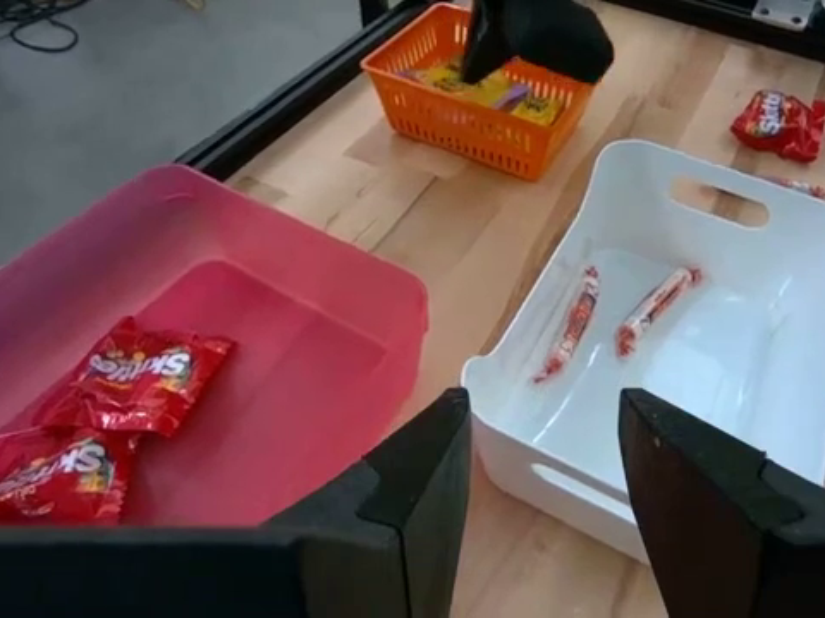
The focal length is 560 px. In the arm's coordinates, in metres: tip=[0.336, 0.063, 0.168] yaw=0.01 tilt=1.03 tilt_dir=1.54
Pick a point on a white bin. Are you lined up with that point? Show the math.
White bin: pixel (801, 275)
Going straight down, the gripper lands at: (497, 604)
Error right in the picture ≈ 0.167 m
Error up in the picture ≈ 0.156 m
Picture right, in the arm's axes = (cos(yaw), sin(yaw)) = (cos(0.01), sin(0.01)) = (1.000, 0.010)
Picture up, in the arm's axes = (-sin(yaw), cos(yaw)) = (-0.010, 1.000)
Move = error right × picture right + error up × picture up = 0.167 × (1.000, 0.010) + 0.156 × (-0.010, 1.000) = (0.165, 0.158) m
Target = tip + move = (0.336, 0.063) + (0.165, 0.158) = (0.501, 0.221) m
Distance to move = √(0.165² + 0.158²) = 0.228 m
Lined up (within 0.02 m)? 0.228 ≥ 0.02, so no
